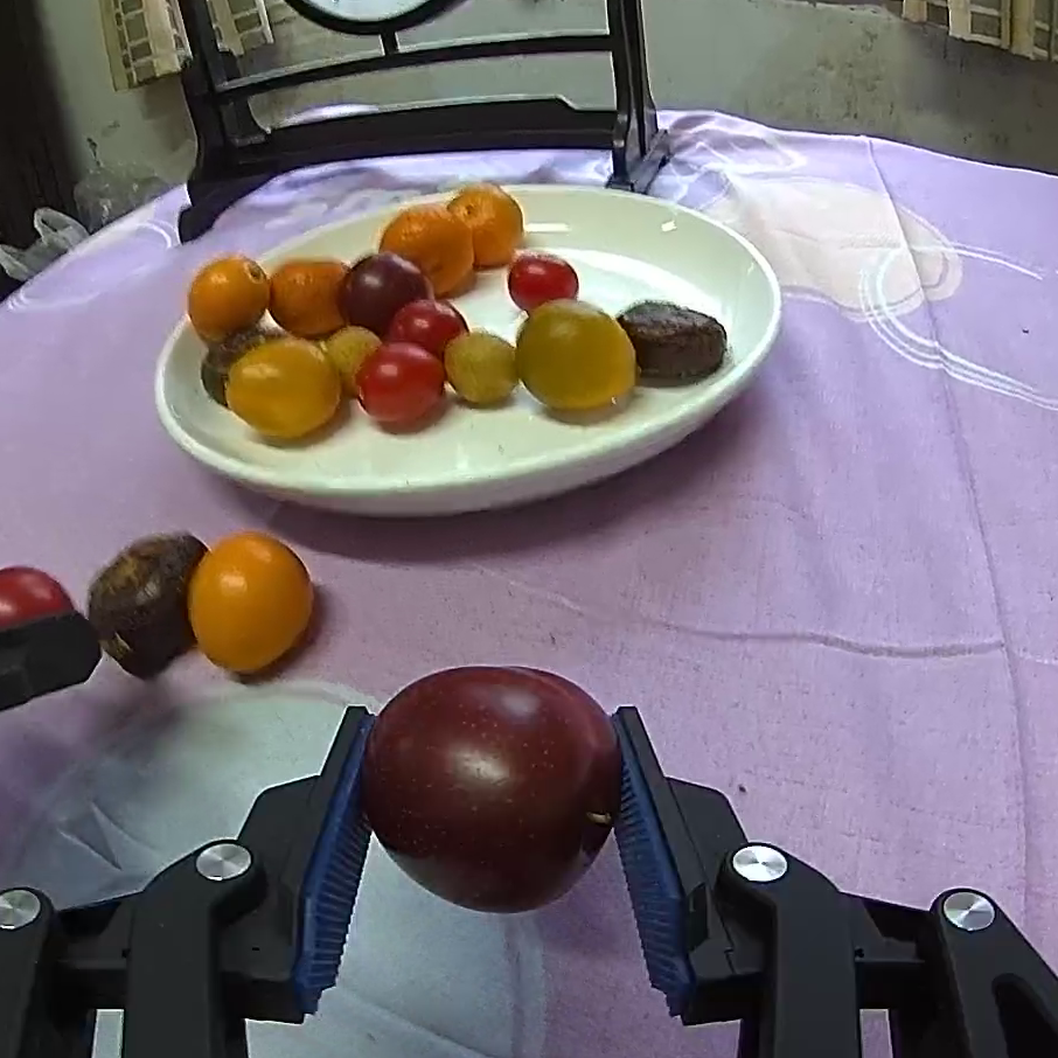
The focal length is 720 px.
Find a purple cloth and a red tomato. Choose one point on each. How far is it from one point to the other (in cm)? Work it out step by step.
Purple cloth: pixel (1018, 590), depth ≈ 17.6 cm
Red tomato: pixel (403, 380), depth ≈ 24.4 cm
Difference across the image ≈ 20.3 cm
Depth difference = 24.4 − 17.6 = 6.8 cm
Straight-line distance = √(difference across the image² + depth difference²) = √(20.3² + 6.8²) = 21.4 cm
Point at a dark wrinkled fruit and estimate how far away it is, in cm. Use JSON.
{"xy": [137, 596], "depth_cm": 19.6}
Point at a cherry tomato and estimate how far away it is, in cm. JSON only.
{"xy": [538, 279], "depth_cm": 29.0}
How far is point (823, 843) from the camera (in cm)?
14.3
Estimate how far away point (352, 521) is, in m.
0.24
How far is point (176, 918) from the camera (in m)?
0.07
